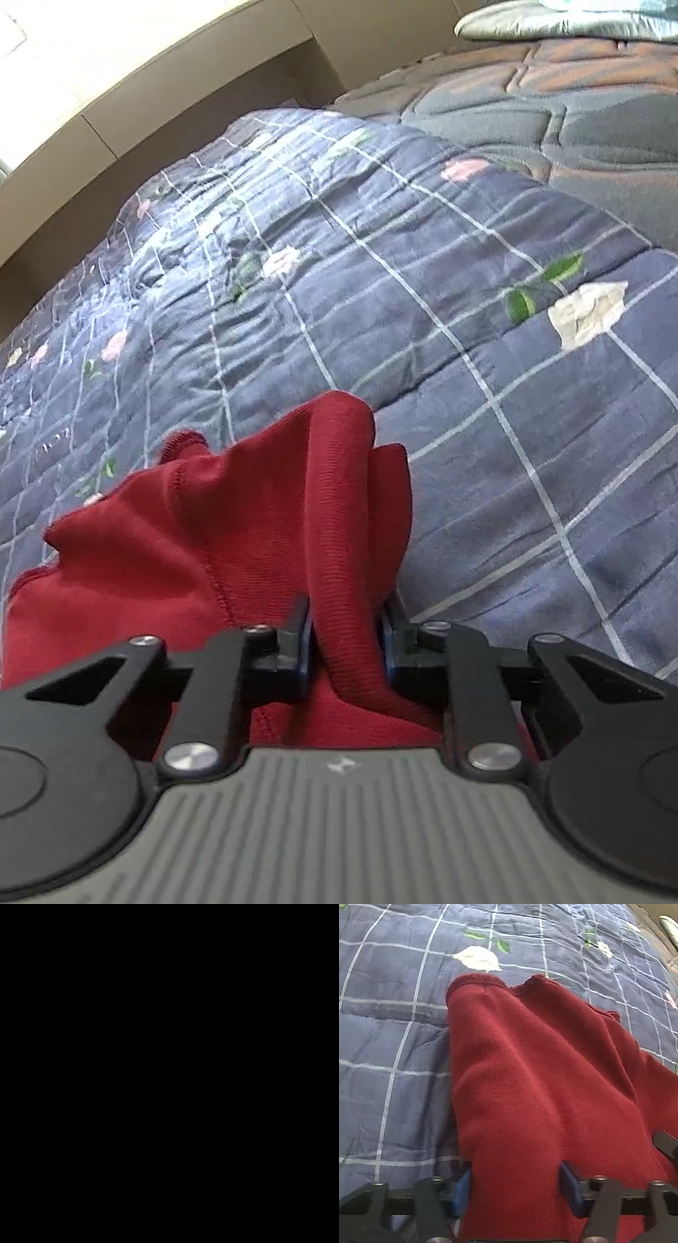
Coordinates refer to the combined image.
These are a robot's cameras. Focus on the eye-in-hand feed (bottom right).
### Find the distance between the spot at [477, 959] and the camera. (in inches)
10.7 inches.

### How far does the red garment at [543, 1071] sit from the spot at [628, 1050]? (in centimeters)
11.0 centimeters.

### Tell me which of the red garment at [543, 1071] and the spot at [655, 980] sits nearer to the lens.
The red garment at [543, 1071].

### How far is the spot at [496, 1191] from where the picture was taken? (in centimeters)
12.3 centimeters.

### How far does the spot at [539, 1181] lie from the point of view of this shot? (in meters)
0.126 meters.

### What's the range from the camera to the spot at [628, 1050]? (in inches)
9.4 inches.

